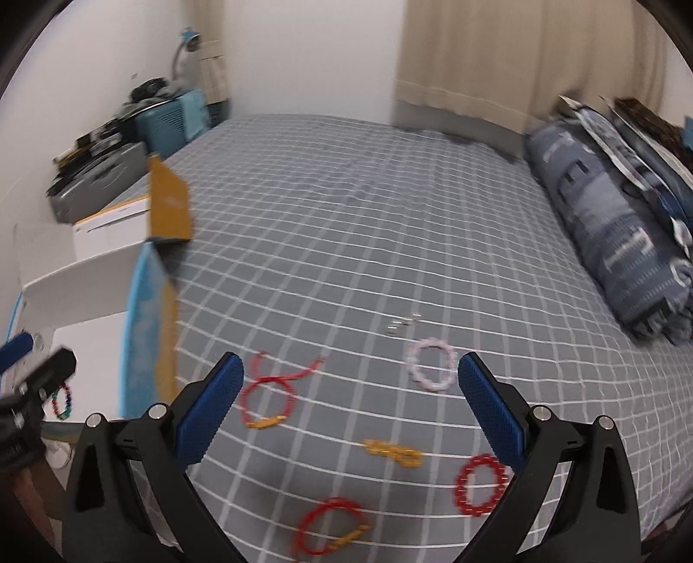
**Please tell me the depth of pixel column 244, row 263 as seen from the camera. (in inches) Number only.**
17.0

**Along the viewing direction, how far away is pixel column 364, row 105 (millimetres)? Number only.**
961

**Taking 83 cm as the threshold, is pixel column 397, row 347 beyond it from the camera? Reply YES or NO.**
NO

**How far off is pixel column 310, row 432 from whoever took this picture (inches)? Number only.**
9.9

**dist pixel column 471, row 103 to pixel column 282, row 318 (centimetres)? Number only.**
94.8

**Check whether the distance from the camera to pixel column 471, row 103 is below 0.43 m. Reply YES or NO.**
NO

